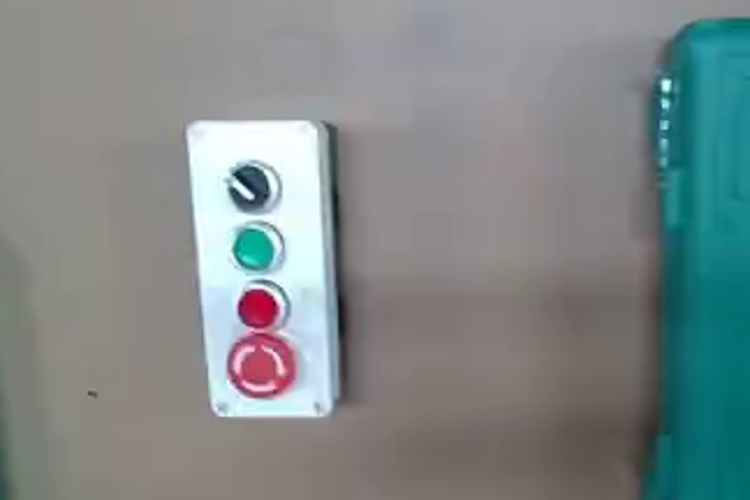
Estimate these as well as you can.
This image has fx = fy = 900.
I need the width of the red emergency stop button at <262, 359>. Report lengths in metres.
0.038 meters.
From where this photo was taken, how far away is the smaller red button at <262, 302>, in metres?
0.503 meters.
